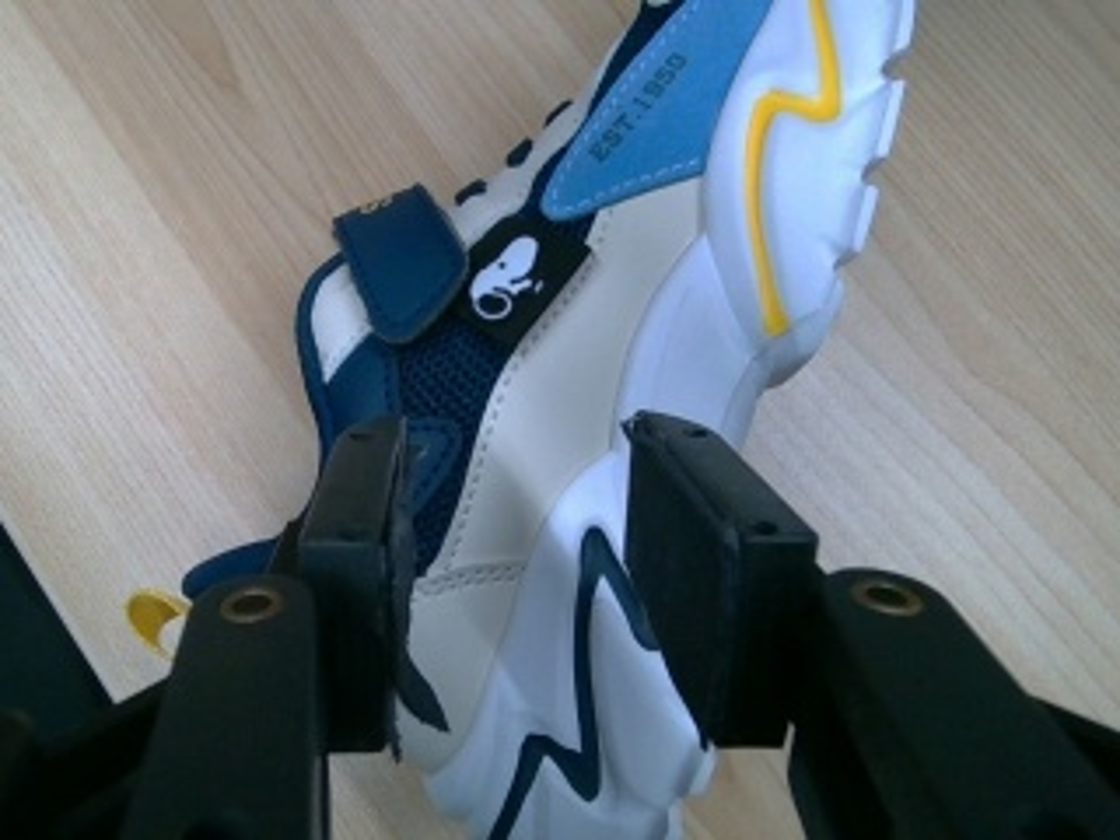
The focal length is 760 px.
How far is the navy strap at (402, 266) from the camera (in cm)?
14.1
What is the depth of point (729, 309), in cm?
12.9
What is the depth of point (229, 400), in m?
0.210
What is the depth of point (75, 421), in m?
0.209
